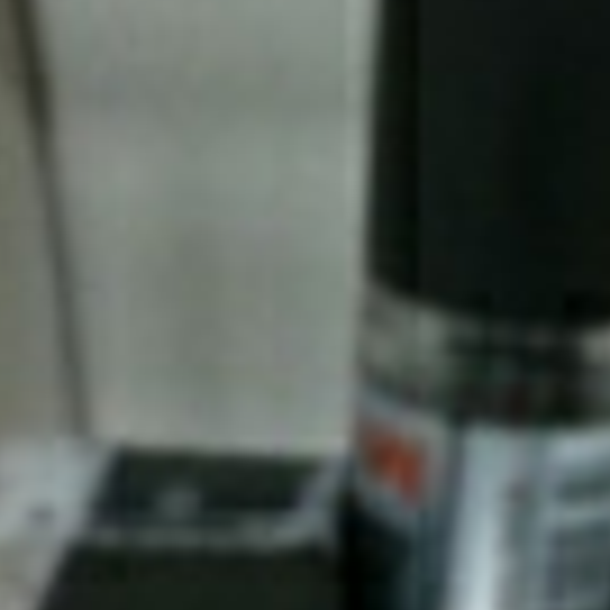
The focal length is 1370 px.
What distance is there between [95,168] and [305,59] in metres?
0.02

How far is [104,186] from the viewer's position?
0.333 ft

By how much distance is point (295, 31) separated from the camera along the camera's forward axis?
95mm

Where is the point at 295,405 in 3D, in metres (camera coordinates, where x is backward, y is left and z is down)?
(-0.105, 0.001, 0.008)

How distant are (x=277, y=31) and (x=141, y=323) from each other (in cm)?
2.5

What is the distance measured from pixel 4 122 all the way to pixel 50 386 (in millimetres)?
20

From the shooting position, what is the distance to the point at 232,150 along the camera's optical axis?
3.87 inches

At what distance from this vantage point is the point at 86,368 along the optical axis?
10.7 cm

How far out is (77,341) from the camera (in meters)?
0.11

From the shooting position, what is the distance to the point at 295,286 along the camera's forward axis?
0.331 feet

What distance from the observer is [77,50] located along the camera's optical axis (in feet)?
0.32

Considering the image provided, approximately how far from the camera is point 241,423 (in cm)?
10.6

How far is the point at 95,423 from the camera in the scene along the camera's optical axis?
0.359 feet

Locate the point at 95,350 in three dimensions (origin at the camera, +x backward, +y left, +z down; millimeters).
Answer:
(-107, 16, 4)

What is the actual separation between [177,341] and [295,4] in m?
0.03

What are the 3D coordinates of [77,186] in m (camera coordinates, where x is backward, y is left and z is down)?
(-0.102, 0.016, -0.008)
